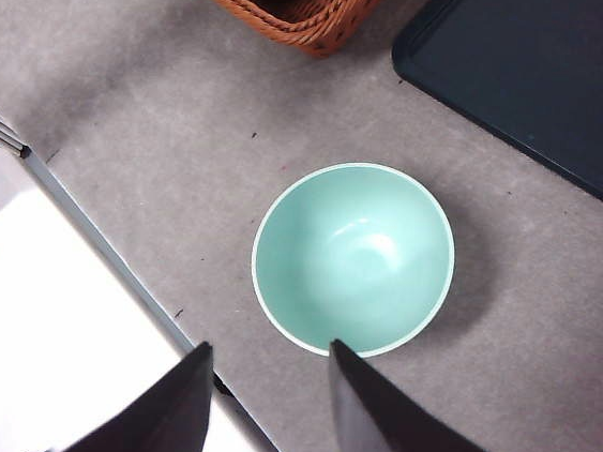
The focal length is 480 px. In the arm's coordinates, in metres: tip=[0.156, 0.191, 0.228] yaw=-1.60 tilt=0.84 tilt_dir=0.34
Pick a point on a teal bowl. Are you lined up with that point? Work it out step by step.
Teal bowl: pixel (351, 261)
Where the gripper would land, going straight down: (392, 411)
Error right in the image ≈ -0.018 m
Error up in the image ≈ 0.098 m
Image right, in the arm's axes = (cos(yaw), sin(yaw)) = (cos(-1.60), sin(-1.60)) = (-0.029, -1.000)
Image up, in the arm's axes = (-sin(yaw), cos(yaw)) = (1.000, -0.029)
Move = error right × image right + error up × image up = -0.018 × (-0.029, -1.000) + 0.098 × (1.000, -0.029) = (0.099, 0.015) m
Goal = tip + move = (0.156, 0.191) + (0.099, 0.015) = (0.255, 0.206) m
Distance to move = √(0.099² + 0.015²) = 0.100 m
Lined up (within 0.02 m)? 0.100 ≥ 0.02, so no
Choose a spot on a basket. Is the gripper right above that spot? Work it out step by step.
Basket: pixel (316, 23)
Where the gripper would land, going straight down: (392, 411)
Error right in the image ≈ -0.018 m
Error up in the image ≈ 0.250 m
Image right, in the arm's axes = (cos(yaw), sin(yaw)) = (cos(-1.60), sin(-1.60)) = (-0.029, -1.000)
Image up, in the arm's axes = (-sin(yaw), cos(yaw)) = (1.000, -0.029)
Move = error right × image right + error up × image up = -0.018 × (-0.029, -1.000) + 0.250 × (1.000, -0.029) = (0.251, 0.011) m
Goal = tip + move = (0.156, 0.191) + (0.251, 0.011) = (0.407, 0.202) m
Distance to move = √(0.251² + 0.011²) = 0.251 m
Lined up (within 0.02 m)? 0.251 ≥ 0.02, so no
